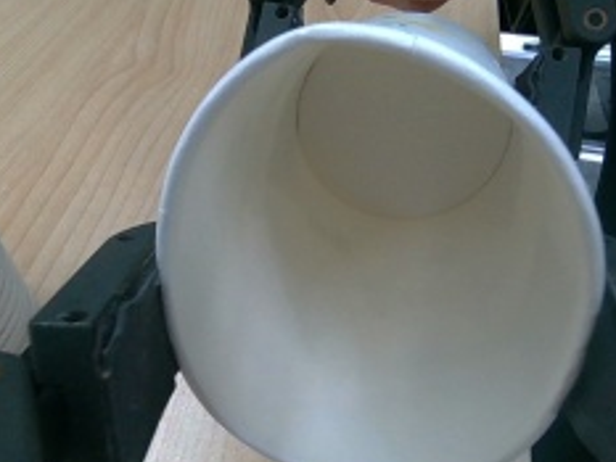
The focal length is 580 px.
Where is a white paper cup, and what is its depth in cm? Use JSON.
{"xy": [382, 241], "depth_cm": 14.2}
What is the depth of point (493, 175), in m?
0.13
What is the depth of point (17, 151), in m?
0.29
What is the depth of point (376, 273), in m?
0.13
